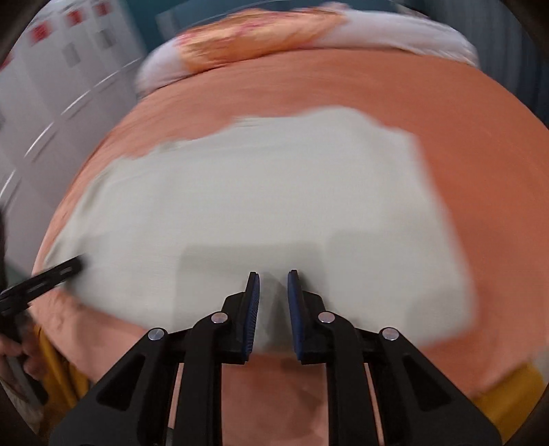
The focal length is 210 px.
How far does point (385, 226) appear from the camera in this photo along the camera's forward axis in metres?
0.146

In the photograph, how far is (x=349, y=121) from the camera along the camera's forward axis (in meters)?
0.228

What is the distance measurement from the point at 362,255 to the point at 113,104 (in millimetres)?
1905

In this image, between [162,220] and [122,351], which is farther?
[162,220]

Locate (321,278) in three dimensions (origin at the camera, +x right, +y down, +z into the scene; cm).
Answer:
(3.2, 3.6, 13.6)

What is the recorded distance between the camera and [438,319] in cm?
9.9

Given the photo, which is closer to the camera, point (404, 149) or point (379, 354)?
point (379, 354)

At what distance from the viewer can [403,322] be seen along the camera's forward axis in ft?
0.350

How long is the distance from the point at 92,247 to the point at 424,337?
0.378 metres

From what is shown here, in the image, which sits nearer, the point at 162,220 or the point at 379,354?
the point at 379,354

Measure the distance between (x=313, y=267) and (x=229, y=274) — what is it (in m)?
0.062

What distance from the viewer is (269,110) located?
0.309m

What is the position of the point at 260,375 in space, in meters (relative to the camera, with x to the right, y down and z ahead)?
(-0.009, 0.100, 0.114)

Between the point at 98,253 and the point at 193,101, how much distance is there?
0.452 meters

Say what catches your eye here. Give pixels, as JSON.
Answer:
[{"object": "yellow sheet", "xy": [507, 394]}]

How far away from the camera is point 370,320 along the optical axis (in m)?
0.113

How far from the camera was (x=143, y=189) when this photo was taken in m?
0.249

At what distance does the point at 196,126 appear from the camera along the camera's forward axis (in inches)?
13.90
